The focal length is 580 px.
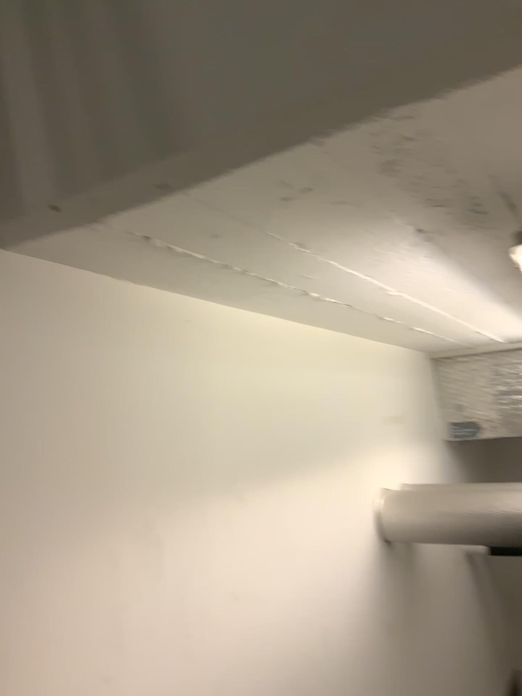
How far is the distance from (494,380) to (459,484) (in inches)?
24.5

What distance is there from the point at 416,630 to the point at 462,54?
6.25ft

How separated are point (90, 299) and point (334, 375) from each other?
0.91m

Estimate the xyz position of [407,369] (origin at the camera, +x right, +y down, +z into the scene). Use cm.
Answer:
(57, 11, 221)

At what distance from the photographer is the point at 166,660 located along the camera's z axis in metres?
0.88

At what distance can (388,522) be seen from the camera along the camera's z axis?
1587 millimetres

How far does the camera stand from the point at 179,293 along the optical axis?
1.01 meters

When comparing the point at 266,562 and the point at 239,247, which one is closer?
the point at 239,247

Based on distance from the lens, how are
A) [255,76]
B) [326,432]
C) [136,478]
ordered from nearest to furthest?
[255,76]
[136,478]
[326,432]

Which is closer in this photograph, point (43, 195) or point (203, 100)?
point (203, 100)

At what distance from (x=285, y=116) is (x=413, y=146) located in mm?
119

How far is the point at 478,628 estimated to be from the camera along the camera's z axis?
2.60 metres

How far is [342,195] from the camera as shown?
62 cm

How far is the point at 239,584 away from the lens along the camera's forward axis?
1.07 metres

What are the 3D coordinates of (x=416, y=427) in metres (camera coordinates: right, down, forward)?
(0.59, 0.33, 2.21)

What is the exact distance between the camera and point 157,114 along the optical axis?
0.59 metres

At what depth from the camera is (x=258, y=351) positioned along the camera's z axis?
4.06ft

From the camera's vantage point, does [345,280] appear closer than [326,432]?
Yes

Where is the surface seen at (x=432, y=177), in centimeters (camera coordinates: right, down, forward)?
(18, -17, 59)

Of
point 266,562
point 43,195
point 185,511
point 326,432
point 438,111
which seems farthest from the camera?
point 326,432

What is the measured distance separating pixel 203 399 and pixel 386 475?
100 cm

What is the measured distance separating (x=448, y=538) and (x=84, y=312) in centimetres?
127

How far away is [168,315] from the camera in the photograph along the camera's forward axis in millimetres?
1000
